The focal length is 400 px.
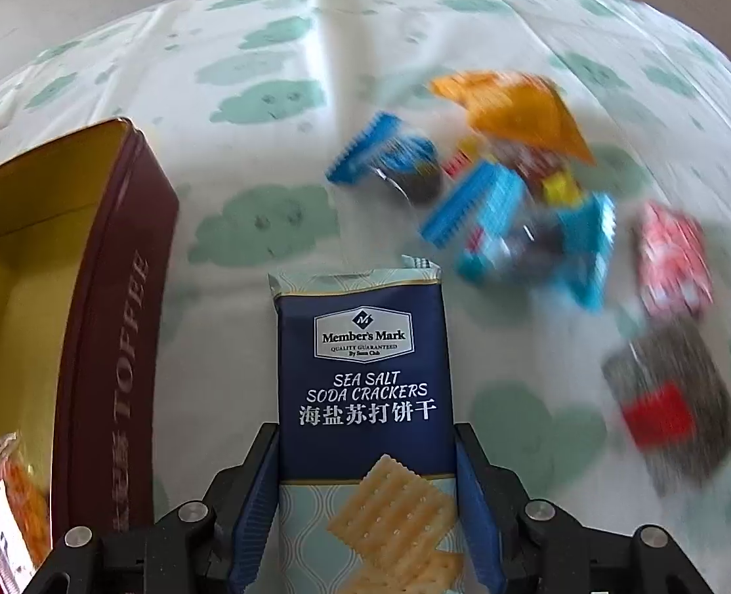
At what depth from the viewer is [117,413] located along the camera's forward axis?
0.105m

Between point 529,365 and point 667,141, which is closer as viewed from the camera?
point 529,365

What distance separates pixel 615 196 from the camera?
0.171 metres

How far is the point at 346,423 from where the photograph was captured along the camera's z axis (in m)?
0.110

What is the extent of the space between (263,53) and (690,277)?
0.278 meters

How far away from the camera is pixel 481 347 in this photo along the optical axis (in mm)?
137

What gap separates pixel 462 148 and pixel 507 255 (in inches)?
2.06

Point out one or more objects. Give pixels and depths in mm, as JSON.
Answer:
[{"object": "open maroon toffee tin", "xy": [121, 293], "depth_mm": 117}]

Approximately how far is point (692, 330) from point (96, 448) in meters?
0.197

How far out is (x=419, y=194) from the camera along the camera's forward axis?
149mm

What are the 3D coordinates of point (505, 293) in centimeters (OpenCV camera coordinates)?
(5.3, -0.2, 14.7)

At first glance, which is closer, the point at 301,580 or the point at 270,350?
the point at 301,580

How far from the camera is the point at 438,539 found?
93 millimetres

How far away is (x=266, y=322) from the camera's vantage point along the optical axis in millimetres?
144

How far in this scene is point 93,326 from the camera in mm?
99

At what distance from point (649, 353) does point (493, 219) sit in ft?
0.236

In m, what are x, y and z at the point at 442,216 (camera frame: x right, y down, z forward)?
(0.028, -0.030, 0.147)

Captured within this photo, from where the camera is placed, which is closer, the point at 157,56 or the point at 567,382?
the point at 567,382
